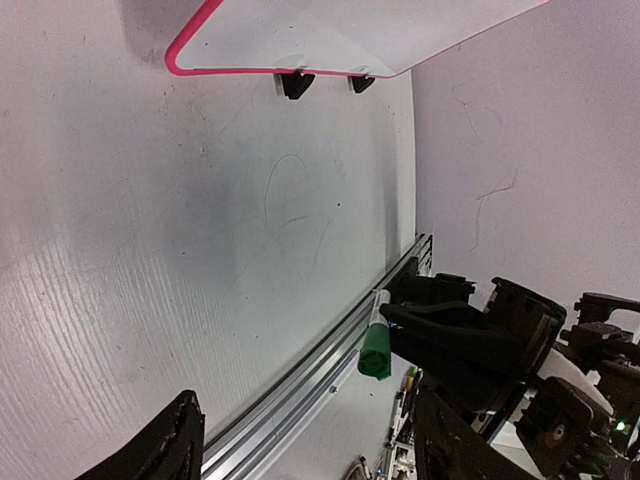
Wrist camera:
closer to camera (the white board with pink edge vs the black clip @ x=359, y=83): the white board with pink edge
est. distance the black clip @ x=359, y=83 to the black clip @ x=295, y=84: 15.6 cm
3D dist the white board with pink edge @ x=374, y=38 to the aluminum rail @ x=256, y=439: 42.2 cm
